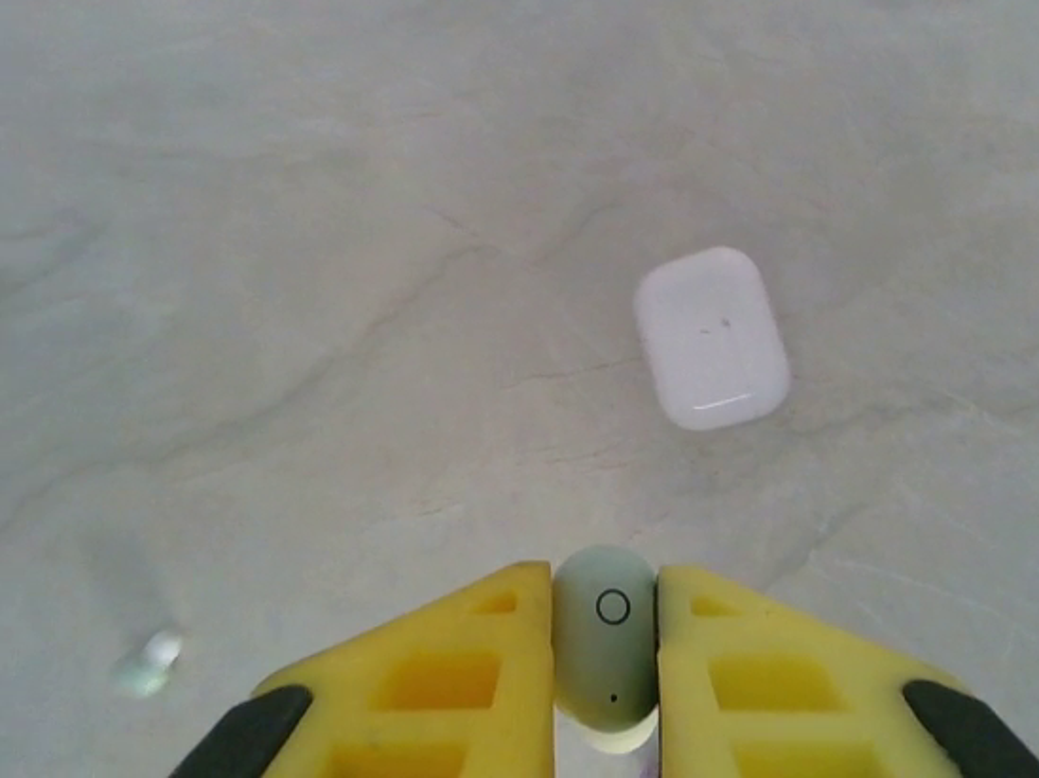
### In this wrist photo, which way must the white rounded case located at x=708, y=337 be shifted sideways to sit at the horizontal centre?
Left

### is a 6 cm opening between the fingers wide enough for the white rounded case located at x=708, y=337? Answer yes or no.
Yes

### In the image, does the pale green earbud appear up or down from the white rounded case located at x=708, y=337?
Down

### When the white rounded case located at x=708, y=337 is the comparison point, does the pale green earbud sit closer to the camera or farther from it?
Closer

